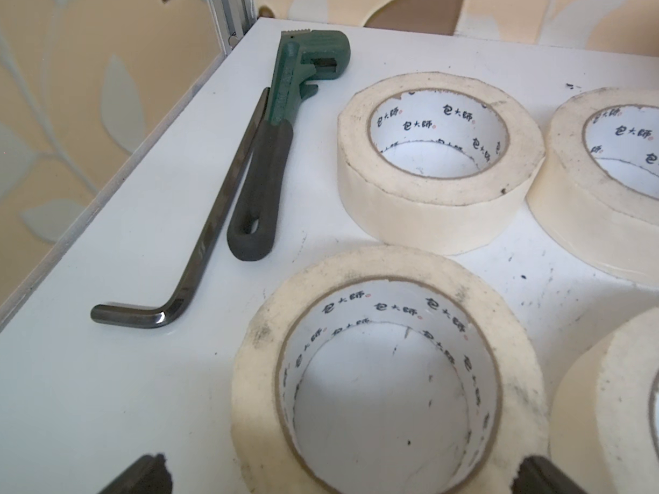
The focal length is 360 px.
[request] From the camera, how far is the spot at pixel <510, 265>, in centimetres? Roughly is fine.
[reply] Maybe 19 centimetres.
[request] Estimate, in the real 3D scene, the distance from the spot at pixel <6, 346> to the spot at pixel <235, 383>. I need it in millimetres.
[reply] Somewhere around 139 millimetres.
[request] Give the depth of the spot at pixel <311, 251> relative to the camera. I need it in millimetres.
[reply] Roughly 209 millimetres.
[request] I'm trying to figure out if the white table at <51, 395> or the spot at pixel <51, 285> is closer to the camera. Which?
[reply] That's the white table at <51, 395>.
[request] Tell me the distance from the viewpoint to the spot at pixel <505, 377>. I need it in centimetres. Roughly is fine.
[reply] Depth: 13 centimetres.
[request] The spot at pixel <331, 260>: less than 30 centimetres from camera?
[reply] Yes.
